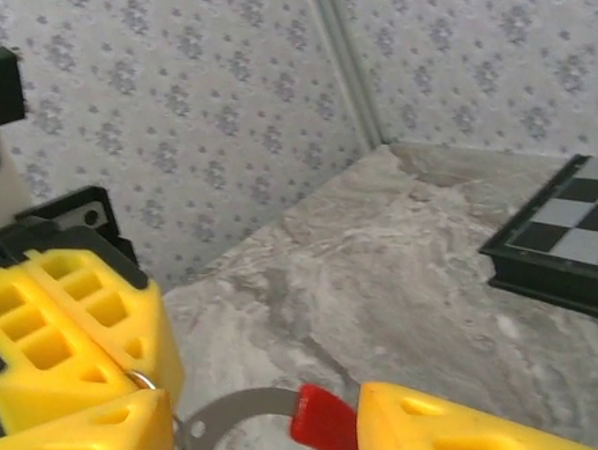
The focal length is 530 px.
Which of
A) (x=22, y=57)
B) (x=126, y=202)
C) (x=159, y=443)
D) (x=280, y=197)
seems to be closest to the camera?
(x=159, y=443)

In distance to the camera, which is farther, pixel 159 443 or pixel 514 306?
pixel 514 306

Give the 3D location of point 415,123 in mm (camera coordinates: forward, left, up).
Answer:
(884, -191, 168)

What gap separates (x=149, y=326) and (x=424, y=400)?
0.259ft

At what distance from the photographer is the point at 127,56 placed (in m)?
0.72

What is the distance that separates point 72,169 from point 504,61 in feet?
1.94

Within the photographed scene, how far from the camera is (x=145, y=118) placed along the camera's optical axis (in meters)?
0.75

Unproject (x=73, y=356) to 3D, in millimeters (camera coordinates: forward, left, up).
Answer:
(133, 58, -34)

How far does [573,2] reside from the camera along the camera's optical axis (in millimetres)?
575

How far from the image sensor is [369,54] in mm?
875

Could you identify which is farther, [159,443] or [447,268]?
[447,268]

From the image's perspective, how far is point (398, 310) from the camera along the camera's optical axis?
543 millimetres

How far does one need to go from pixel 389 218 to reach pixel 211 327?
0.885 feet

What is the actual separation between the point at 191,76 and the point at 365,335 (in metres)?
0.47

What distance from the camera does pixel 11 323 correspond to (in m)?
0.13

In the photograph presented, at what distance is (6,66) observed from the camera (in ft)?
0.49

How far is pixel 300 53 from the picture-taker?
34.17 inches

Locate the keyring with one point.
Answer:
(245,406)
